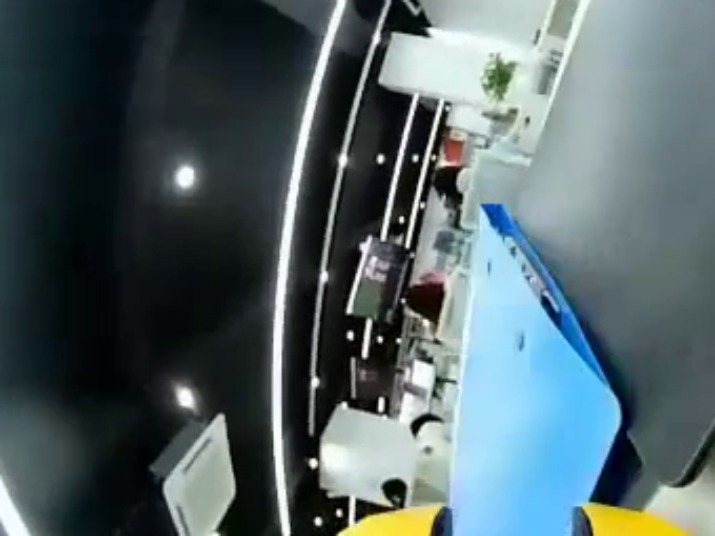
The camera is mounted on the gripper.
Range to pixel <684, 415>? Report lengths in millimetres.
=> 81
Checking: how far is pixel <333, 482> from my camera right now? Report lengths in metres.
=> 5.792
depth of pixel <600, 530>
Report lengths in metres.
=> 0.075
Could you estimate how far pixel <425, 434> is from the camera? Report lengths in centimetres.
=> 288.9
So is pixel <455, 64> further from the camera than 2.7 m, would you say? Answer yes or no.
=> Yes
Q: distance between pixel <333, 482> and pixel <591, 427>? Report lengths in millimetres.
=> 6397
